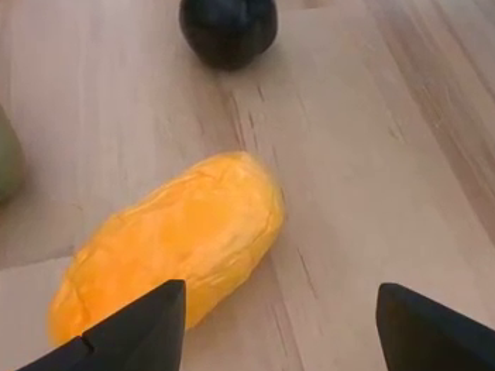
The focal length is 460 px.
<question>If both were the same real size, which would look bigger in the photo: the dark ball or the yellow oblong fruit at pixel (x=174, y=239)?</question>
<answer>the yellow oblong fruit</answer>
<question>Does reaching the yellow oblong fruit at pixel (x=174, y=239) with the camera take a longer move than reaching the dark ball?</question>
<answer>no</answer>
